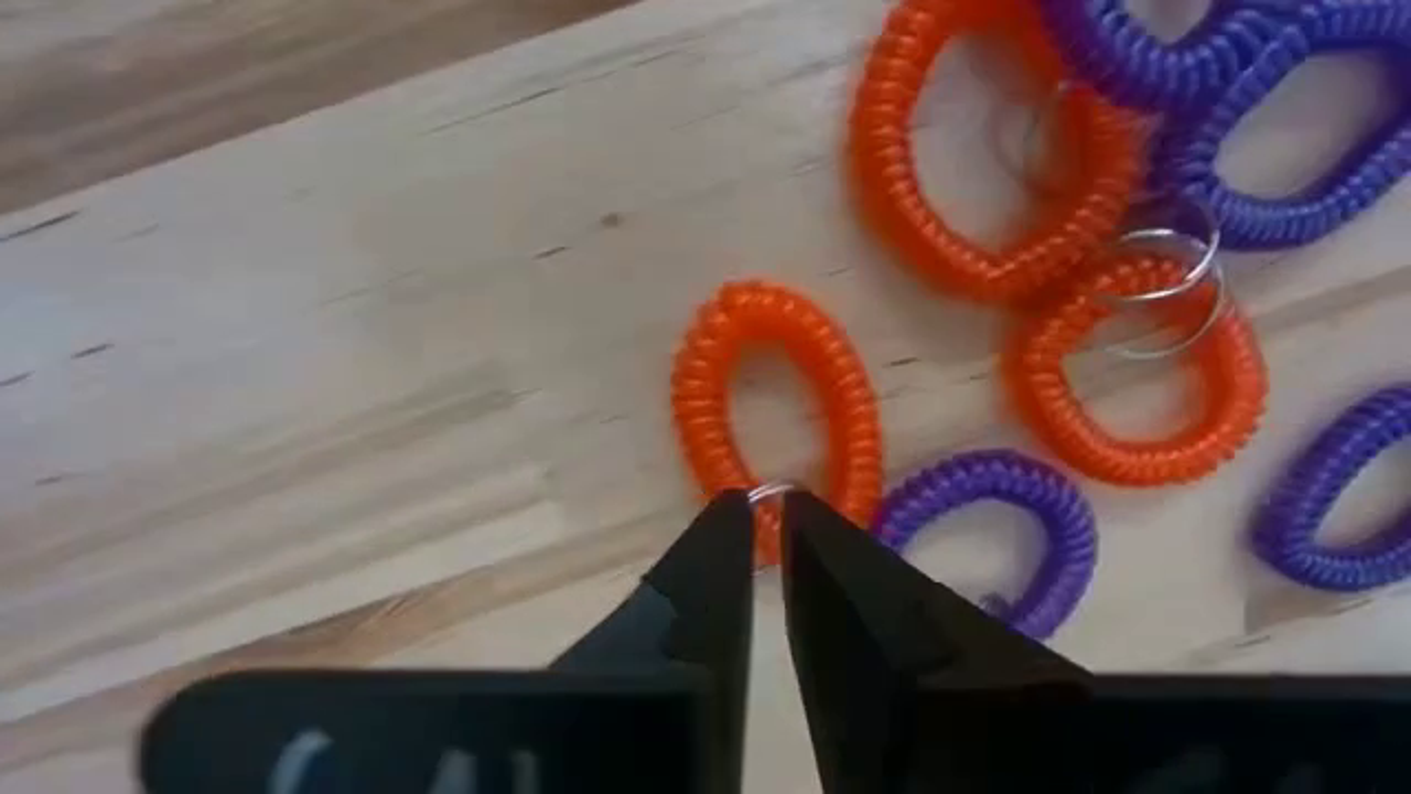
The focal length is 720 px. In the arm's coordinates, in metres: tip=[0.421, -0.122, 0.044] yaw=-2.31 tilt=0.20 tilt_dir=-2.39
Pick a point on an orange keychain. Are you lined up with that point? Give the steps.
Orange keychain: pixel (761, 409)
Where the gripper would land: (737, 457)
Offset right in the picture ≈ 0.005 m
Offset up in the picture ≈ 0.008 m
Picture right, in the arm's axes = (cos(yaw), sin(yaw)) = (cos(-2.31), sin(-2.31)) = (-0.674, -0.739)
Picture up, in the arm's axes = (-sin(yaw), cos(yaw)) = (0.739, -0.674)
Move = offset right × picture right + offset up × picture up = 0.005 × (-0.674, -0.739) + 0.008 × (0.739, -0.674) = (0.003, -0.009) m
Goal = tip + move = (0.421, -0.122) + (0.003, -0.009) = (0.424, -0.131) m
Distance to move = √(0.003² + (-0.009)²) = 0.009 m
Lined up (within 0.02 m)? 0.009 < 0.02, so yes
